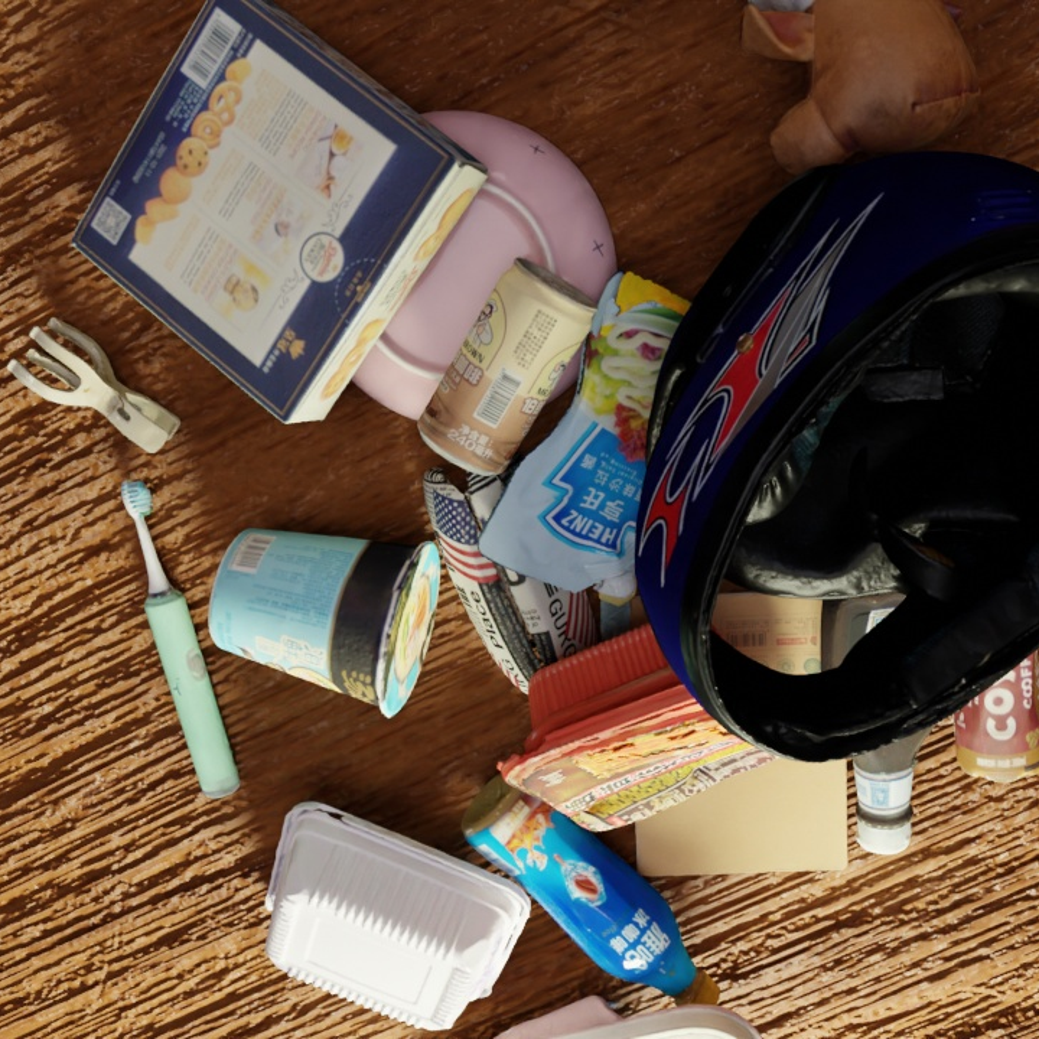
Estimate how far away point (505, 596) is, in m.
0.806
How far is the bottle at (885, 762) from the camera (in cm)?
86.8
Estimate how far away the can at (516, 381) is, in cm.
76.0
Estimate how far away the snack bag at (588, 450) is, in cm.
80.0
